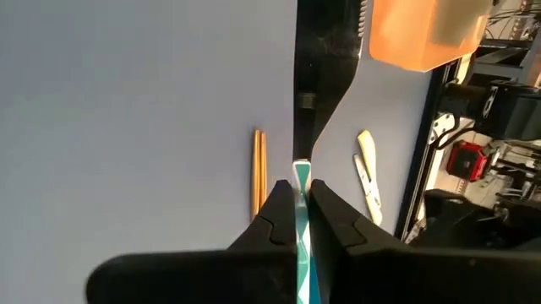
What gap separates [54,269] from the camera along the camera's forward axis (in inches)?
7.33

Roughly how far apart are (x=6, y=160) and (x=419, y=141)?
0.596 metres

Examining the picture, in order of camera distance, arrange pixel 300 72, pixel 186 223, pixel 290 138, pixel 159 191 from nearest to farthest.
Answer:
1. pixel 300 72
2. pixel 159 191
3. pixel 186 223
4. pixel 290 138

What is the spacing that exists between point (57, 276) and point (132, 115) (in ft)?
0.411

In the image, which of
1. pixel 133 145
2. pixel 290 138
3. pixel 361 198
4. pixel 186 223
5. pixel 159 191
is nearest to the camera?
pixel 133 145

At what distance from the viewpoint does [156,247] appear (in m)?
0.234

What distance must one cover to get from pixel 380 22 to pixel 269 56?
15.6cm

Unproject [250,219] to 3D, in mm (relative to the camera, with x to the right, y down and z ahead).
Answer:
(-20, 75, 300)

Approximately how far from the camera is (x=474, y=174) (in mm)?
3844

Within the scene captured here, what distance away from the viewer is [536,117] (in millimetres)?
398

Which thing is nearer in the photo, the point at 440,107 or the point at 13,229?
the point at 13,229

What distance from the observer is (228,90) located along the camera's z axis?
0.228 metres

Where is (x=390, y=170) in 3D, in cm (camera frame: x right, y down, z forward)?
(22.9, 3.5, 51.0)

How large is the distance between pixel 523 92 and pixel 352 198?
0.298m

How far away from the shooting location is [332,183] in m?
0.388

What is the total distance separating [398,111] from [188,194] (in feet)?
1.206

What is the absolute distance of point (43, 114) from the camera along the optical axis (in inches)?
6.07

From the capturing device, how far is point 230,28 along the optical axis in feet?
0.687

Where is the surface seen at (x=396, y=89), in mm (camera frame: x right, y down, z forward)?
(195, -96, 415)

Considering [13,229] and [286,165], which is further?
[286,165]

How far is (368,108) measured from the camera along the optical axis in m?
0.381

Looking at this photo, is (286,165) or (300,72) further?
(286,165)

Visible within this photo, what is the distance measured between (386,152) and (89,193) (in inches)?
17.17
